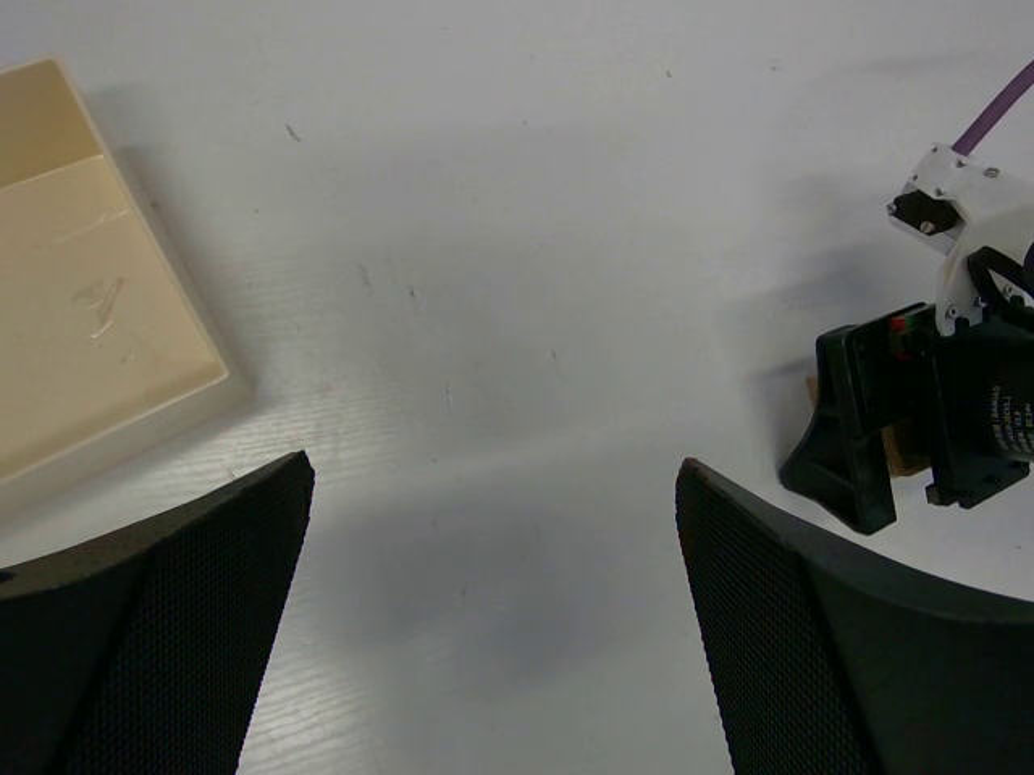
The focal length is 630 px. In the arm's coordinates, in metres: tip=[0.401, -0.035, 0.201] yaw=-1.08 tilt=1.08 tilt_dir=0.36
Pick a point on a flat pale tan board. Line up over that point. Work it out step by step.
Flat pale tan board: pixel (81, 291)
Spot straight below the gripper: (422, 488)
Offset right in the picture: about -0.169 m
Offset up in the picture: about 0.091 m
Picture right, in the arm's axes = (cos(yaw), sin(yaw)) = (cos(-1.08), sin(-1.08)) = (0.471, -0.882)
Picture up, in the arm's axes = (-sin(yaw), cos(yaw)) = (0.882, 0.471)
Move = offset right * picture right + offset up * picture up = -0.169 * (0.471, -0.882) + 0.091 * (0.882, 0.471) = (0.001, 0.192) m
Goal = tip + move = (0.401, -0.035) + (0.001, 0.192) = (0.402, 0.157) m
Distance to move = sqrt(0.001^2 + 0.192^2) = 0.192 m
Lined up already (within 0.02 m)? 0.192 >= 0.02, so no
